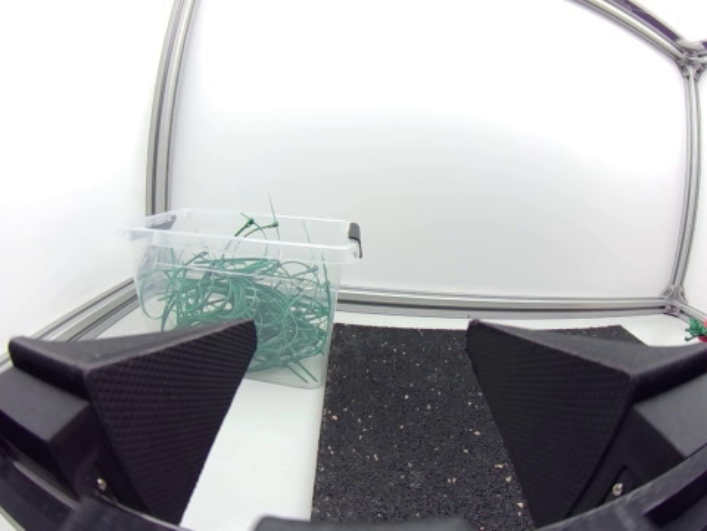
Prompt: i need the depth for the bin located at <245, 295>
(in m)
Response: 0.334 m

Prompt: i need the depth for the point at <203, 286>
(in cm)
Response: 33.4 cm

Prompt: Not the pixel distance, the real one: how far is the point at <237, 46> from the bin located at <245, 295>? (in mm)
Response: 506 mm

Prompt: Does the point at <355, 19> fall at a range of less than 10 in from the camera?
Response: nope

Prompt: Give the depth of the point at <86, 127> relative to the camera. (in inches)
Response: 13.5 in

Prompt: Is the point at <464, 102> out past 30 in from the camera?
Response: nope

